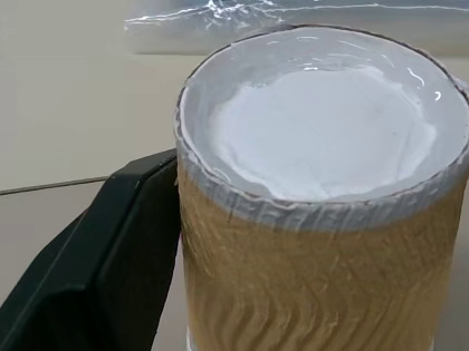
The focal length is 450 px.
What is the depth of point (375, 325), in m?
0.072
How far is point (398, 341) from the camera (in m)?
0.078
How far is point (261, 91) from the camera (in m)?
0.086
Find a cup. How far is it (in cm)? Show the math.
Pixel: (326, 136)
Opposite edges: (181, 205), (458, 219)
Size in the image = sqrt((458 - 181)**2 + (219 - 205)**2) = 277 px
Physical size ~ 4.8 cm
Distance from the camera = focal length * physical size / size in the image = 450 * 4.8 / 277 = 7.8 cm
